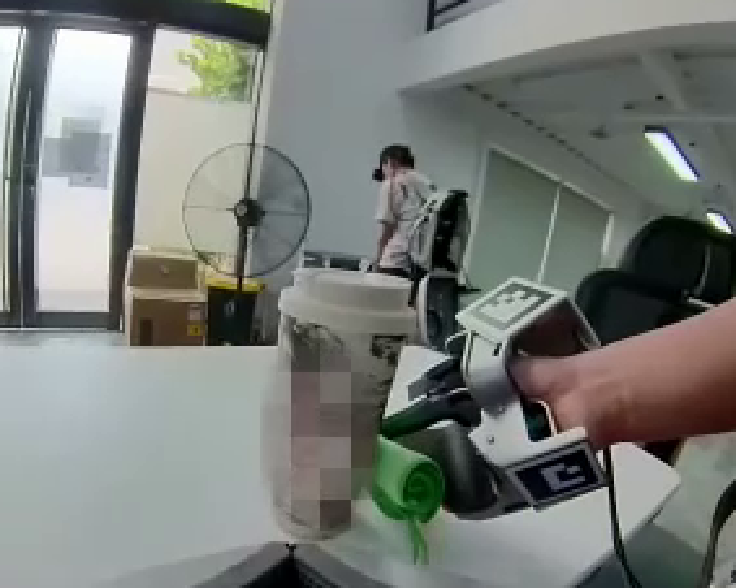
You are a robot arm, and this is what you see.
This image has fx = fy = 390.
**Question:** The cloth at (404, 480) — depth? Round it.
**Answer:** approximately 25 centimeters

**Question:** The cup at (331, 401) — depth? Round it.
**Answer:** approximately 23 centimeters

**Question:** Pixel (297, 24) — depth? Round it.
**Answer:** approximately 288 centimeters

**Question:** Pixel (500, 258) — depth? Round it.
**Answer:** approximately 460 centimeters

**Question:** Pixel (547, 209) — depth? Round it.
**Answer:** approximately 490 centimeters

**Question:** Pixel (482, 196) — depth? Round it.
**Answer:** approximately 426 centimeters

